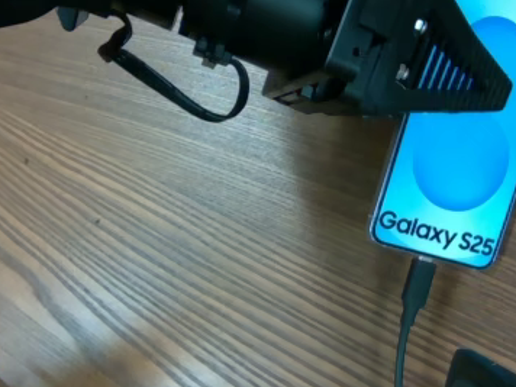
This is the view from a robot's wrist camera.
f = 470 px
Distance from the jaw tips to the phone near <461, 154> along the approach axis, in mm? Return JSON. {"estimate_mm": 147}
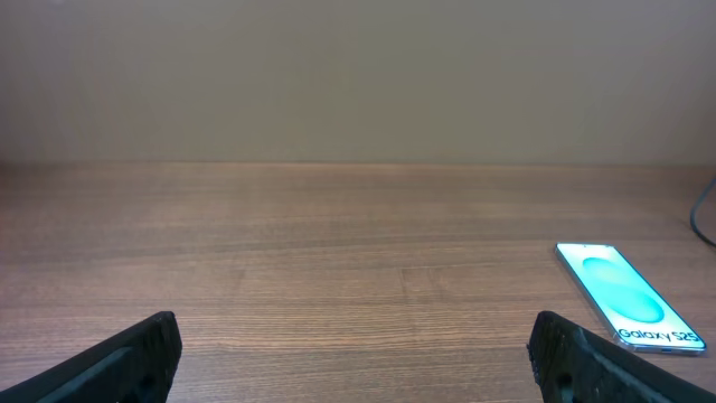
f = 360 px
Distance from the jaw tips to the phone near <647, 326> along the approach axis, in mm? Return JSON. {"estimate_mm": 169}
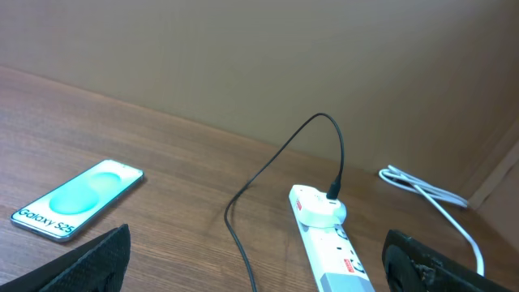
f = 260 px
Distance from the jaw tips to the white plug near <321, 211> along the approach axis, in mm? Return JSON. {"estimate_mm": 220}
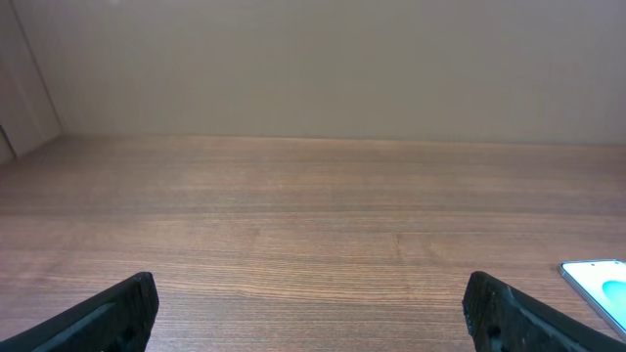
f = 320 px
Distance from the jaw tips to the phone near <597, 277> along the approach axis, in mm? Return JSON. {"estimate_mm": 165}
